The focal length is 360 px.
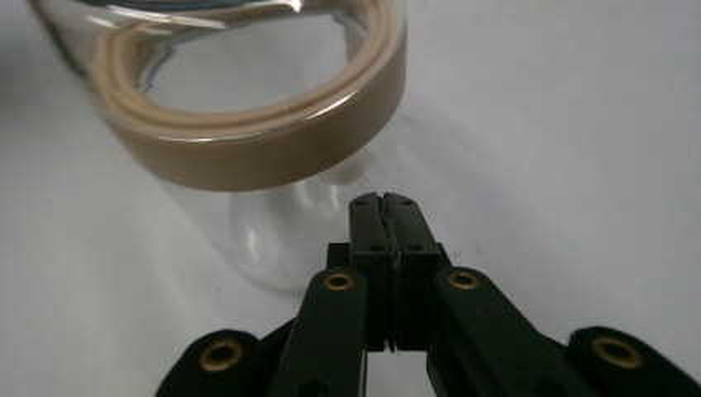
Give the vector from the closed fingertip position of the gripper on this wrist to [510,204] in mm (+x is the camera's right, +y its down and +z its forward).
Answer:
(64, -4, 51)

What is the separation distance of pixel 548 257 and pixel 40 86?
0.303m

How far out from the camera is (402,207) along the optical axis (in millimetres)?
99

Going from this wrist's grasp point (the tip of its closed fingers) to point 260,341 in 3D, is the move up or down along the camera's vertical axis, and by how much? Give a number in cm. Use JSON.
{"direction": "down", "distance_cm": 1.9}

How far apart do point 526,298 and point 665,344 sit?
4.8 cm

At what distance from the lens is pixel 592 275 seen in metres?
0.143

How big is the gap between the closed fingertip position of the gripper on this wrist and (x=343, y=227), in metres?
0.053

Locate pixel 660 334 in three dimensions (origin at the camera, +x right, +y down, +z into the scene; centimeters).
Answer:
(11.3, 5.0, 13.0)

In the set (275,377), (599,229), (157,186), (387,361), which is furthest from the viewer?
(157,186)

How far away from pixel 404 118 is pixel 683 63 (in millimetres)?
170

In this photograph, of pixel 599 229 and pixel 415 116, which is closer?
pixel 599 229

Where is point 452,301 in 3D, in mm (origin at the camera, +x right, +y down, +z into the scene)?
(18, 19, 64)

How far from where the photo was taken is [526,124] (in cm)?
18.8

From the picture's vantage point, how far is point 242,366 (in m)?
0.053

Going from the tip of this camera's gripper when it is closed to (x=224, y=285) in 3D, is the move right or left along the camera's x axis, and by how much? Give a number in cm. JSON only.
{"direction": "left", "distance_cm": 6.1}

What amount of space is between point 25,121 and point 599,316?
1.004ft

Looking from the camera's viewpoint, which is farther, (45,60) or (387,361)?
(45,60)

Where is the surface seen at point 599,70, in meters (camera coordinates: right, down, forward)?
(0.146, -0.075, 0.209)

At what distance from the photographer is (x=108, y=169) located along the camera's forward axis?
7.31 inches

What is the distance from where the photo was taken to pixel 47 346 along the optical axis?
13.9 centimetres

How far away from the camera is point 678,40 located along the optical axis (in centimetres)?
22.0

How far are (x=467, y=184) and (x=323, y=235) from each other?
72 mm

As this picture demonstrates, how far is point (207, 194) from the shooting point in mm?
174

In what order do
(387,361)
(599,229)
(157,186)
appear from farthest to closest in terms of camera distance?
(157,186)
(599,229)
(387,361)

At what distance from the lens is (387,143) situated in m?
0.186

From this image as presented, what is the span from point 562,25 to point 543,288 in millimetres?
187

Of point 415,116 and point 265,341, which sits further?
point 415,116
